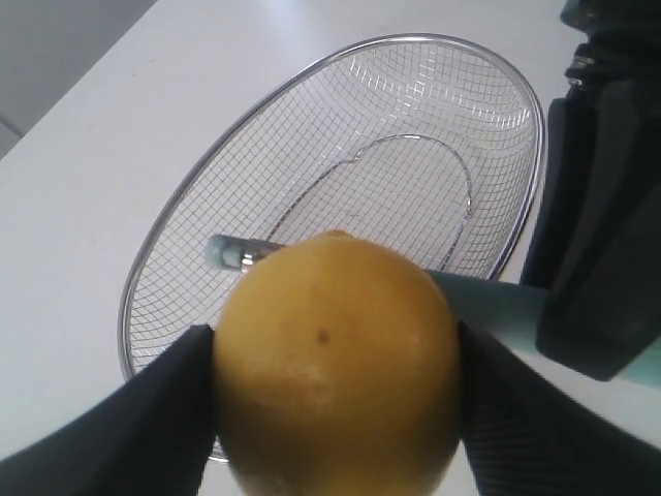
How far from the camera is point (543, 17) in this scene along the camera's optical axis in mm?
422

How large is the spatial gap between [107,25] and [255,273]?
1.004m

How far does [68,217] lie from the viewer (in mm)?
481

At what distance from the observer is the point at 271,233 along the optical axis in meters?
0.386

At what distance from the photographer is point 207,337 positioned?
0.356ft

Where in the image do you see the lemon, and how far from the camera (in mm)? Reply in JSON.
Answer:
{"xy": [336, 362], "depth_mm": 90}

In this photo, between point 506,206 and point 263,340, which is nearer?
point 263,340

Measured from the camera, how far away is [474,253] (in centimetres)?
32.0

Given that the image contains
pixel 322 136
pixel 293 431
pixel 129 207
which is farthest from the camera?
pixel 129 207

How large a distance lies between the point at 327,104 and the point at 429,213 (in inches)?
4.57

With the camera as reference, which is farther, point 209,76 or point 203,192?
point 209,76

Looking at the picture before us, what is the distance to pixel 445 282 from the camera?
0.145m

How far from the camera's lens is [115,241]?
0.446 m

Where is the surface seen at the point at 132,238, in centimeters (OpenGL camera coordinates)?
(-16.9, -1.1, -44.1)

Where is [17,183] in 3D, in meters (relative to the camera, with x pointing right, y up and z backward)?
(-0.325, 0.043, -0.535)

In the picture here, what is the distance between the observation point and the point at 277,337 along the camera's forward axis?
94 millimetres

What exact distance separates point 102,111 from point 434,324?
1.812 feet

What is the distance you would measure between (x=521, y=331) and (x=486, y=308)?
10 mm
